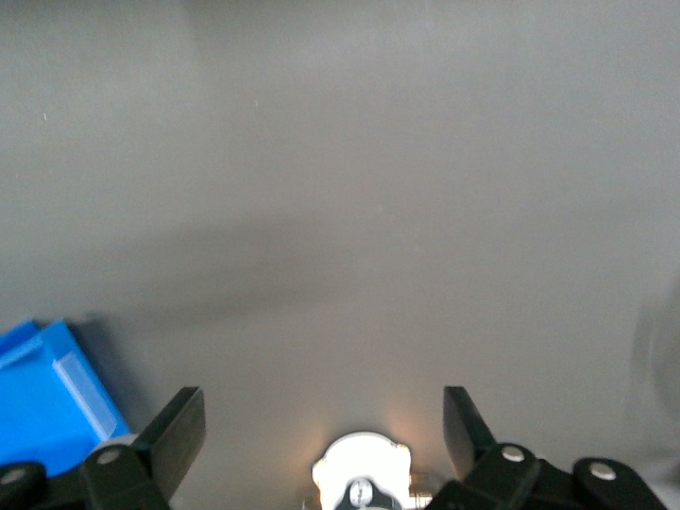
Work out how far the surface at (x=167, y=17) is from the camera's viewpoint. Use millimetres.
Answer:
491 mm
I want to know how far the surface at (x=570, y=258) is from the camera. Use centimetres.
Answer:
66.1 cm
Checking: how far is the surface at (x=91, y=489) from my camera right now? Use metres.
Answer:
0.094 m
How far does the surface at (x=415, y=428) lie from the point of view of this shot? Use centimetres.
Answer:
77.1 cm
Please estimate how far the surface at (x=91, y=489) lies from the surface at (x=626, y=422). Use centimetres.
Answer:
98.6 cm
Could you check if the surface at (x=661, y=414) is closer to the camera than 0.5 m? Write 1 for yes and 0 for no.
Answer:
0
